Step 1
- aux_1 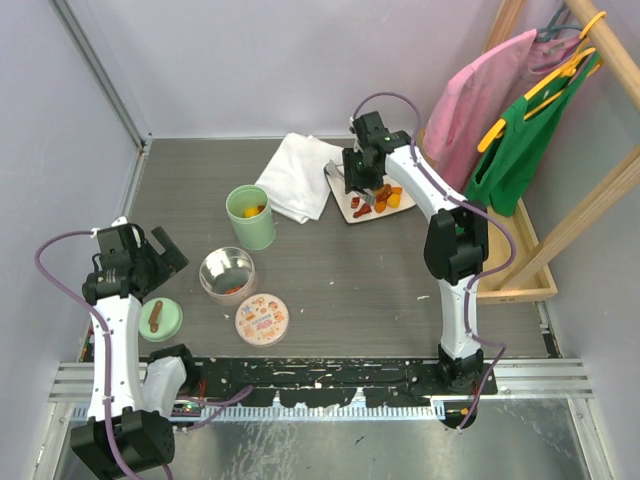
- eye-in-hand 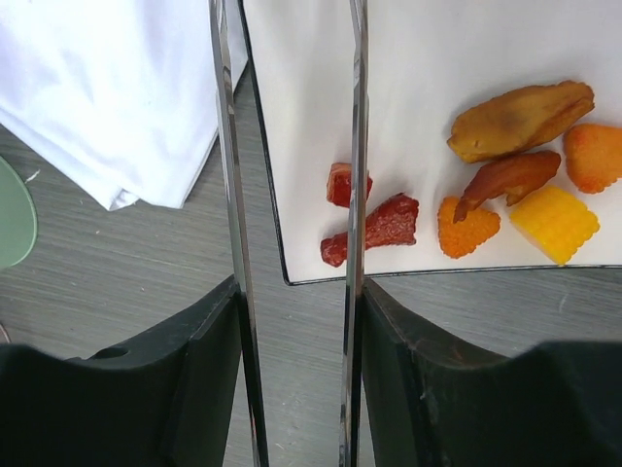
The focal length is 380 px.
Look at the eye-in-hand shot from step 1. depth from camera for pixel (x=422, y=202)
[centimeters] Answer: Approx. 22.4 cm
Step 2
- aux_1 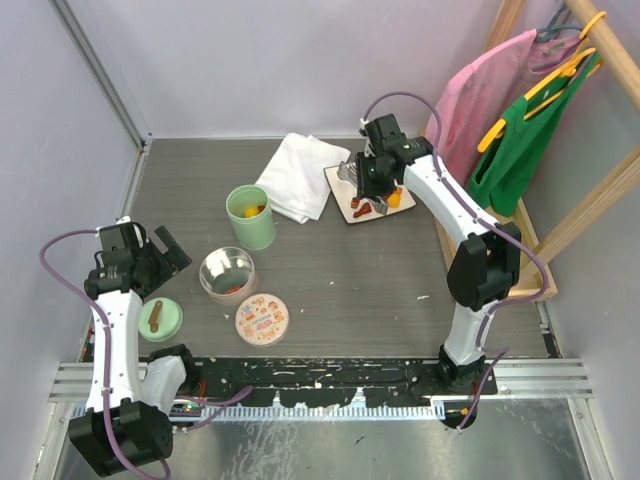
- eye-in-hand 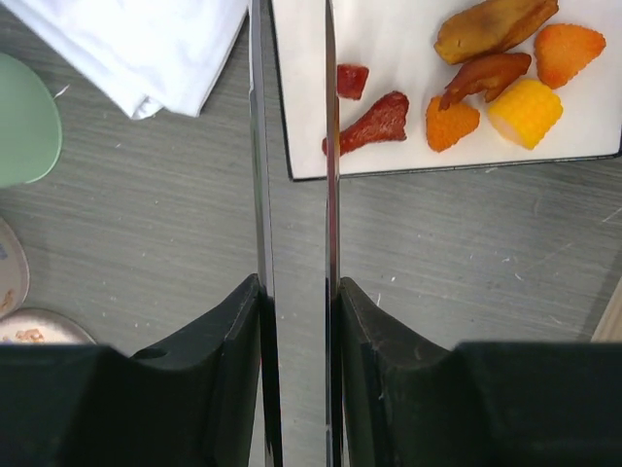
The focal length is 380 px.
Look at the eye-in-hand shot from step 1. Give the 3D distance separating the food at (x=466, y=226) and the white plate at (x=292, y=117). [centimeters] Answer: Approx. 11.5 cm
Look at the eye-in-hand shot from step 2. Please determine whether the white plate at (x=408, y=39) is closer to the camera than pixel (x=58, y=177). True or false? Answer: True
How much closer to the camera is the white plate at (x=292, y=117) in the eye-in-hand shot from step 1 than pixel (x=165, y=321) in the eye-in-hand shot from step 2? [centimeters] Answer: 14.8 cm
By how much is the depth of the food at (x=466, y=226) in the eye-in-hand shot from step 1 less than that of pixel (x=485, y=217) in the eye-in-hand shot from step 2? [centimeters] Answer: 7.4 cm
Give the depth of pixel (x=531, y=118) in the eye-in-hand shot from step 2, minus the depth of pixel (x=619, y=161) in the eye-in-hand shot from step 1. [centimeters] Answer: 3.3 cm
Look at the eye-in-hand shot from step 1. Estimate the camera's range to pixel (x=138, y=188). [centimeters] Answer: Approx. 24.8 cm
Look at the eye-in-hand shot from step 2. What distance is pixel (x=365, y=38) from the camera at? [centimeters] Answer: Approx. 24.7 cm
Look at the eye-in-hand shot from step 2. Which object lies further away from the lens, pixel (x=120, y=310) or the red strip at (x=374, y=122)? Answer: Pixel (x=120, y=310)
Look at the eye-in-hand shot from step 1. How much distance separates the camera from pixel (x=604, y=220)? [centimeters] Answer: Approx. 20.4 cm
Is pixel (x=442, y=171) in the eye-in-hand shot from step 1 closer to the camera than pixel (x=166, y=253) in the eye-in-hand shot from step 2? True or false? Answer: True
